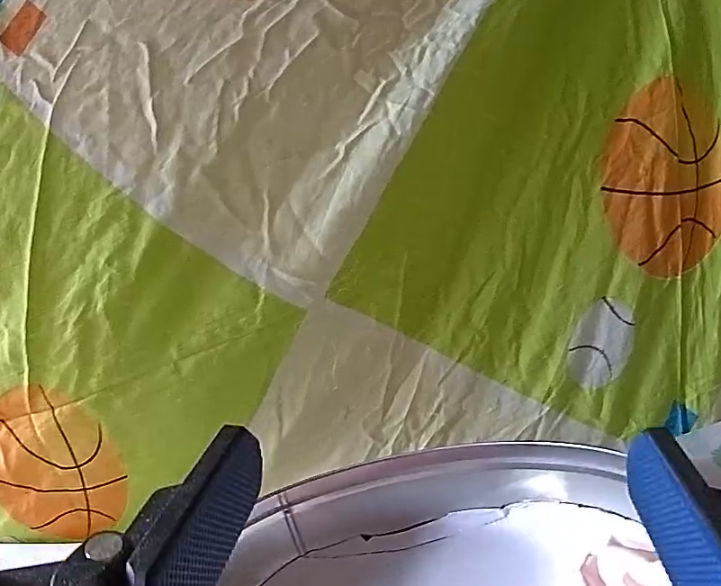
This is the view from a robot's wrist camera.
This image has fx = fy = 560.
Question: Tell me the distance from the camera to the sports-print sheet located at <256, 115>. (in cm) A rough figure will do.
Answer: 37 cm

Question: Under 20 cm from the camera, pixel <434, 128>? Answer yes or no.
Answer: No

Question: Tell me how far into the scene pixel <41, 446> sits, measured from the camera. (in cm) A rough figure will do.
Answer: 38 cm

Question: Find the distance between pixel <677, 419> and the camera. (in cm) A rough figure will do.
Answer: 41 cm

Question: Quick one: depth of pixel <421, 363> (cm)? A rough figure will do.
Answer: 41 cm

